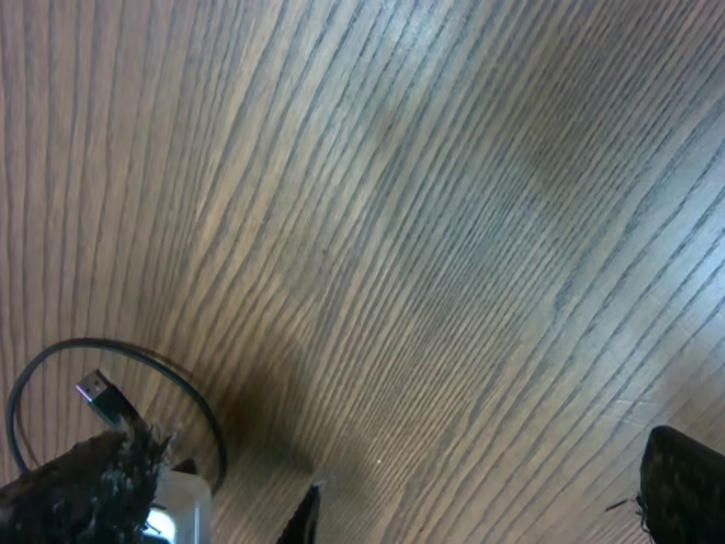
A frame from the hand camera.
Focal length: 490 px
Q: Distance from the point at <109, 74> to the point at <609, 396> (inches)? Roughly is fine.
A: 11 inches.
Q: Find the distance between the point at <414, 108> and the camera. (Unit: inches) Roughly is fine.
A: 8 inches.
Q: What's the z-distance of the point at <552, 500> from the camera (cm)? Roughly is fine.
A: 27 centimeters.
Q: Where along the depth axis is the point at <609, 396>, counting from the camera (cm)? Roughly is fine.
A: 23 centimeters.
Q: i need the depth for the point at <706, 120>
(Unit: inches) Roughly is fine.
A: 7 inches.
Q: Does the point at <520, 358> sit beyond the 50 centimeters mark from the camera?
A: No.
